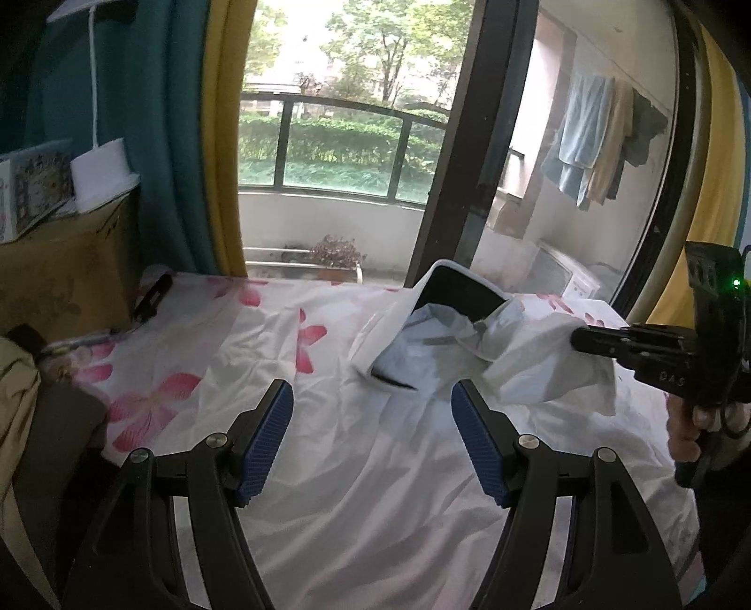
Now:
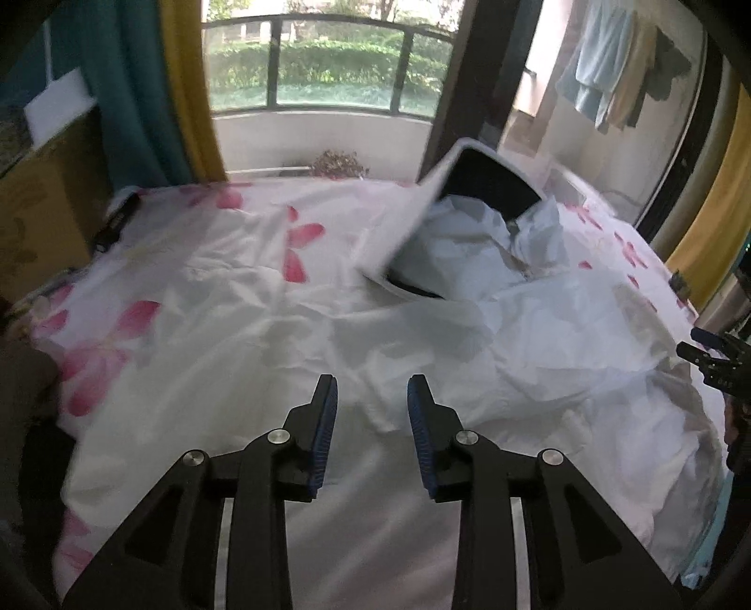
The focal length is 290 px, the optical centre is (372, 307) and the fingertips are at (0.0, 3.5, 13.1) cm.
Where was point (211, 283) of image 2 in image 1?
[241, 368]
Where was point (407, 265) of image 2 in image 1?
[390, 363]
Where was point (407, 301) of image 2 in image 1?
[388, 392]
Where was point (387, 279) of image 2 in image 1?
[374, 375]
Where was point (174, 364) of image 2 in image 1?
[213, 425]
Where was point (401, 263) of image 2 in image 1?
[385, 362]
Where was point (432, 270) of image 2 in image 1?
[409, 367]
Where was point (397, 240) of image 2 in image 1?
[383, 344]
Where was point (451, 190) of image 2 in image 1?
[428, 300]
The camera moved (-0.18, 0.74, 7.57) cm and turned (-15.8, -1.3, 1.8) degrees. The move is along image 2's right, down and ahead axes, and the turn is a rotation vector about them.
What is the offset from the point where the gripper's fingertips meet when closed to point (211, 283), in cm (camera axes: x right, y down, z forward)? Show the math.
Match in image 1: (241, 368)
Lens distortion: too large to triangulate
Estimated depth ≈ 19.3 cm
Right of the camera ≈ -12.1 cm
Down from the camera ≈ -1.8 cm
Offset = (right, down, depth) - fingertips = (-12.1, -1.8, 19.3) - (0.0, 3.5, 13.1) = (-12.1, -5.3, 6.2) cm
Between the fingers? no
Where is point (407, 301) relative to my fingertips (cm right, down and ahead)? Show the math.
Match in image 1: (388, 392)
Lens distortion: small
Without the rotation = (388, 392) rotated by (15.8, 1.3, -1.8) degrees = (395, 309)
Parallax in x = 395 - 407 = -12 px
Pixels from centre = 395 - 372 = 23 px
Depth = (focal length · move right - pixels from centre · move ahead) / parallax = (290 · (-0.18) - 23 · 7.57) / (-12) = (-52.2 - 174.11) / (-12) = -226.31 / (-12) = 18.9 cm
Right of the camera = (x - centre x) · depth / focal length = (407 - 372) · 18.9 / 290 = 2.3 cm
Down from the camera = (y - centre y) · depth / focal length = (301 - 307) · 18.9 / 290 = -0.4 cm
Offset = (right, down, depth) - fingertips = (2.3, -0.4, 18.9) - (0.0, 3.5, 13.1) = (2.3, -3.9, 5.8) cm
Between the fingers? no
